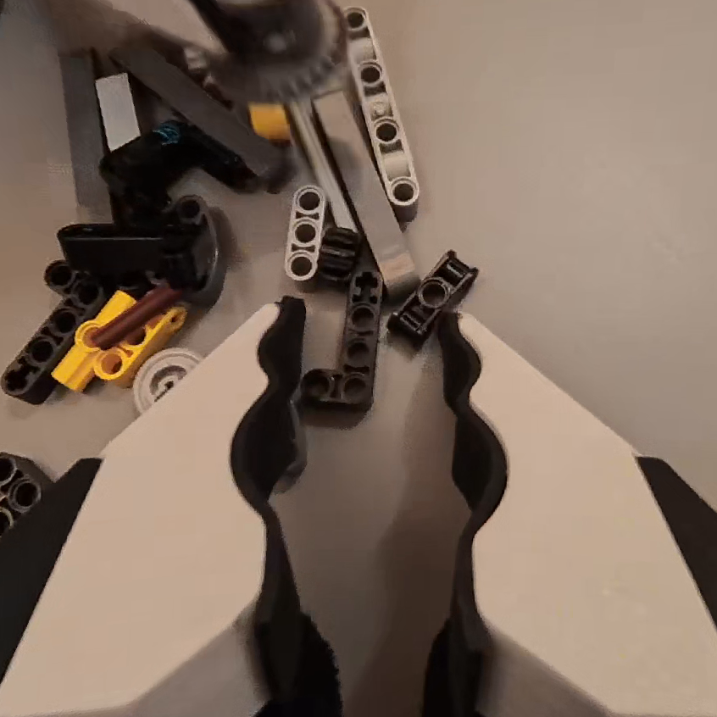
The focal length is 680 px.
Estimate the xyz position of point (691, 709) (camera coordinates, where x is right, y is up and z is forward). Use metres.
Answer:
(0.031, -0.033, 0.061)

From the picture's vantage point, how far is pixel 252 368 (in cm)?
11.3

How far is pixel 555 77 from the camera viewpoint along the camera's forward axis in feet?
0.560

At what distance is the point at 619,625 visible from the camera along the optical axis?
69 mm

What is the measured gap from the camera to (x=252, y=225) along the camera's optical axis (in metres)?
0.166

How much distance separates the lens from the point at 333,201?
0.526 feet

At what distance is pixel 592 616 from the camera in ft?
0.229

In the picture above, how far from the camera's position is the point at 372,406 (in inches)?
5.94

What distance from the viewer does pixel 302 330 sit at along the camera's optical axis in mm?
147

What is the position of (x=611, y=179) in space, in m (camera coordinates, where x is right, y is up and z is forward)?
(0.061, 0.041, 0.162)

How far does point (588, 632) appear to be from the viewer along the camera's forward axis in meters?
0.068
